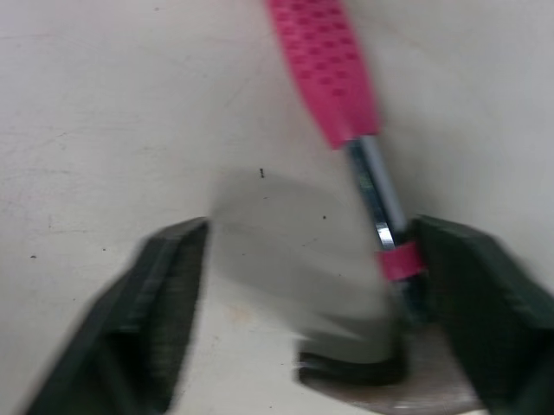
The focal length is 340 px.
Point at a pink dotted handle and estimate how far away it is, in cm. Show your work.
Location: (316, 35)
Edges: (294, 77), (359, 53)
Apparent size = sqrt((359 - 294)^2 + (77 - 53)^2) = 69 px
Real size ≈ 2.0 cm
Distance = focal length * real size / apparent size = 340 * 2.0 / 69 = 9.9 cm
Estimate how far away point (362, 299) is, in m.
0.103
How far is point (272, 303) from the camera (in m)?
0.104
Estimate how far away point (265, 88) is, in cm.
10.3
